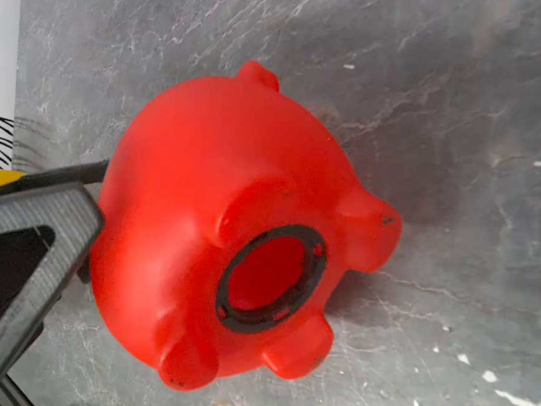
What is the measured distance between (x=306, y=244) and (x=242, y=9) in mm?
165

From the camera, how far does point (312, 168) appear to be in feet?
0.455

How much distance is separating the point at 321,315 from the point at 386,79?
9.9 centimetres

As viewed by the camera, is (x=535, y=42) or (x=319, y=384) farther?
(x=319, y=384)

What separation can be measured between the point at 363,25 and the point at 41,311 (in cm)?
17.4

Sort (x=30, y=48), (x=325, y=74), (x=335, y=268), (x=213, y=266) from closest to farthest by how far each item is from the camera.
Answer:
1. (x=213, y=266)
2. (x=335, y=268)
3. (x=325, y=74)
4. (x=30, y=48)

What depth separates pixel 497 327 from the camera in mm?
159

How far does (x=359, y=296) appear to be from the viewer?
7.52 inches

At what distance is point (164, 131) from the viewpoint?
0.137 m

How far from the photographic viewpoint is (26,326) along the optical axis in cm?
11.8

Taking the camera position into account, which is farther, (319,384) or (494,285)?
(319,384)

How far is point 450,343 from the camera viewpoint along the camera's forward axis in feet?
0.547

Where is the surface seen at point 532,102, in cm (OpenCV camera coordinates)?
(8.6, -3.0, 16.0)

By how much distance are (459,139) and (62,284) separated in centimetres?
15.1

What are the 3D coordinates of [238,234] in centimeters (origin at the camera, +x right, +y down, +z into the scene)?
(-1.0, 0.9, 12.0)

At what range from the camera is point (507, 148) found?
16.3cm

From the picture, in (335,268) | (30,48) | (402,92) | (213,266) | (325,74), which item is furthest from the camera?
(30,48)

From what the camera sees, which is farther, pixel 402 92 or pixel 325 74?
pixel 325 74

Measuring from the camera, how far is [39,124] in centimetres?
45.3

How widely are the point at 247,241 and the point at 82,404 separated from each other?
1.043 feet

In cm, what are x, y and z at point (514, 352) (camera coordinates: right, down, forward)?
(8.1, 4.8, 15.5)

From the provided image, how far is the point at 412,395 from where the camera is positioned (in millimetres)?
173

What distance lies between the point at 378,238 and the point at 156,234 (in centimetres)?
7.5
